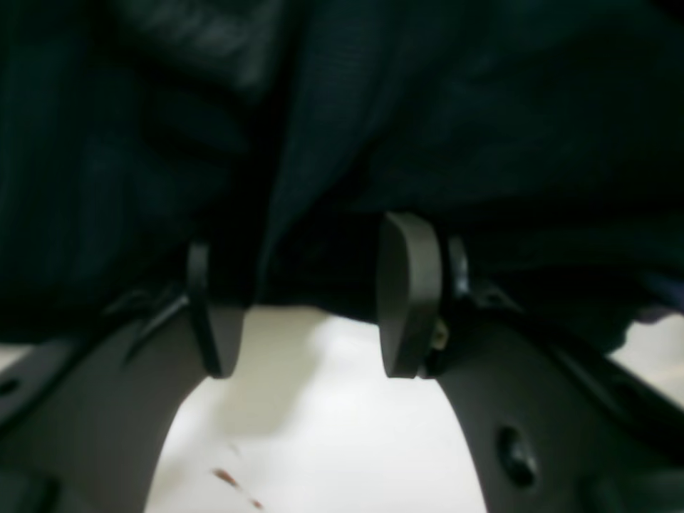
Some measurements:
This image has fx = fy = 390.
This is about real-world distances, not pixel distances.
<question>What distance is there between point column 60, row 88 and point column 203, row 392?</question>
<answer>Approximately 11 centimetres.</answer>
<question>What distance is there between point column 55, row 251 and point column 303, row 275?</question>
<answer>Approximately 7 centimetres.</answer>
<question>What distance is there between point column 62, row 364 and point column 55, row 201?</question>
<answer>Approximately 6 centimetres.</answer>
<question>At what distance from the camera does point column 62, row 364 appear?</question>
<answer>Approximately 6 centimetres.</answer>
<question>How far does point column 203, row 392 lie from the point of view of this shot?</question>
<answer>Approximately 14 centimetres.</answer>
